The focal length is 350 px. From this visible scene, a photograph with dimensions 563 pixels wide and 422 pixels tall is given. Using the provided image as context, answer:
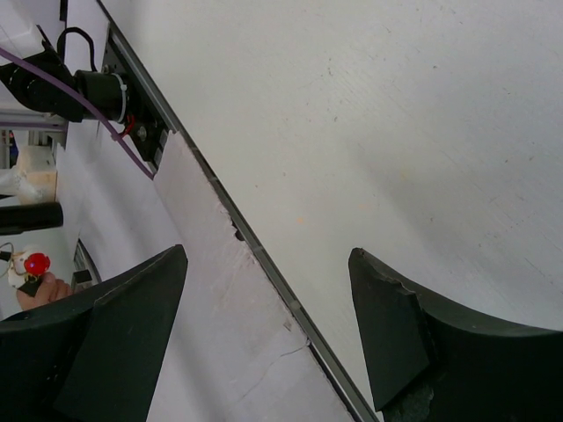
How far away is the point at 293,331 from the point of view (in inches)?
11.74

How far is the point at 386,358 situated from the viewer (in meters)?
0.100

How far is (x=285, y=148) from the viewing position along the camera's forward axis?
282 mm

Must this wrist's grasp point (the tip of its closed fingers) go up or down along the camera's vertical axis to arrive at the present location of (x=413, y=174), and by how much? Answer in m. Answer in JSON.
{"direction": "up", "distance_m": 0.042}

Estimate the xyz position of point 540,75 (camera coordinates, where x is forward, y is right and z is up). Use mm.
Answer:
(158, 120, 66)

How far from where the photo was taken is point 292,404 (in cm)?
31.6

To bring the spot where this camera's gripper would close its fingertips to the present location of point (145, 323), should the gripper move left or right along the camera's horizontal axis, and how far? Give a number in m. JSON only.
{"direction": "left", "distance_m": 0.035}

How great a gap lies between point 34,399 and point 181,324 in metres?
0.434

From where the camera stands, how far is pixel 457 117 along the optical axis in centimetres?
18.6

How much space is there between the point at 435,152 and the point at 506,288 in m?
0.083

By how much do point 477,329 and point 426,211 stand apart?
0.498 ft

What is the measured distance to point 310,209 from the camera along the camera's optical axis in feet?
0.891

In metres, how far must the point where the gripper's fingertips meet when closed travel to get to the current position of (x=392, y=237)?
0.108

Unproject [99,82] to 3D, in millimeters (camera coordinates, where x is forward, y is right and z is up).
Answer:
(436, -233, 171)

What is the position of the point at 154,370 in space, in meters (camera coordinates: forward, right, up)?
(0.113, -0.042, -0.051)

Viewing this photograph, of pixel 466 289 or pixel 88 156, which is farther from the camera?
pixel 88 156

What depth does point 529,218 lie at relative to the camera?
0.168 metres

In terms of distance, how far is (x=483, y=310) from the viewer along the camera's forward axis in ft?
0.621

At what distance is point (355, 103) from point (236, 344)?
0.275 meters

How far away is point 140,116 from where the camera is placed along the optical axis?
0.456 metres

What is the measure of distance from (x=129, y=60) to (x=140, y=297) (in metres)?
0.463

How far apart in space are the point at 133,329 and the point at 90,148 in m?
0.677

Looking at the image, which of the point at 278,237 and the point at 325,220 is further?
the point at 278,237

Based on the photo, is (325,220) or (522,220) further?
(325,220)

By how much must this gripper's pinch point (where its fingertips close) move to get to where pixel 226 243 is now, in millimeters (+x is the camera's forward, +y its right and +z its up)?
(205, -50, -11)

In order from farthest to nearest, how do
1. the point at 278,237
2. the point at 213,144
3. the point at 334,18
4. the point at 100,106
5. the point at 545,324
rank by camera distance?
1. the point at 100,106
2. the point at 213,144
3. the point at 278,237
4. the point at 334,18
5. the point at 545,324

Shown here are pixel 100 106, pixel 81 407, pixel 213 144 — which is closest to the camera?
pixel 81 407
